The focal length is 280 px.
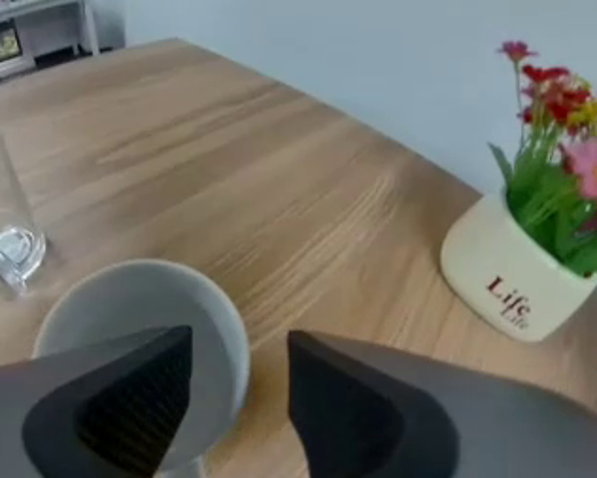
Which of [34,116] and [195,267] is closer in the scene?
[195,267]

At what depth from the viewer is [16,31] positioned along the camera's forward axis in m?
1.398

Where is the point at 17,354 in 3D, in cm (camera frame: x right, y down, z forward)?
(-17.7, 8.6, 12.7)

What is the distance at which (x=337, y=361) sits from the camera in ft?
0.275

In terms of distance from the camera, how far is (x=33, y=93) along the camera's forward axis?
28.5 centimetres

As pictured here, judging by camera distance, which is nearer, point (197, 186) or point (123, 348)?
point (123, 348)

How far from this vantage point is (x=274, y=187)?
0.899 ft

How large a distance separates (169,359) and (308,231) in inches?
7.05

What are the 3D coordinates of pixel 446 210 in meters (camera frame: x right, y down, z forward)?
(0.166, -0.028, 0.310)

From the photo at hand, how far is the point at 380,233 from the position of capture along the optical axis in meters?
0.266

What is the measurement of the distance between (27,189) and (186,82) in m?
0.293

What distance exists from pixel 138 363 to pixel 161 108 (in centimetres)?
35.7

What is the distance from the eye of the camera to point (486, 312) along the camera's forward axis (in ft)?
0.717

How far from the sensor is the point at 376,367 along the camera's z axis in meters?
0.079

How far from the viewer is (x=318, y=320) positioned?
202 mm

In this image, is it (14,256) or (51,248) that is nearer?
(14,256)

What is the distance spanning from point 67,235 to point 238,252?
147 mm

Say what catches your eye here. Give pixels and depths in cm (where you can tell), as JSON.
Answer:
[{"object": "small flower pot", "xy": [518, 278]}, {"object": "white cup", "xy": [127, 316]}, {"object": "table", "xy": [254, 167], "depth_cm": 28.6}]
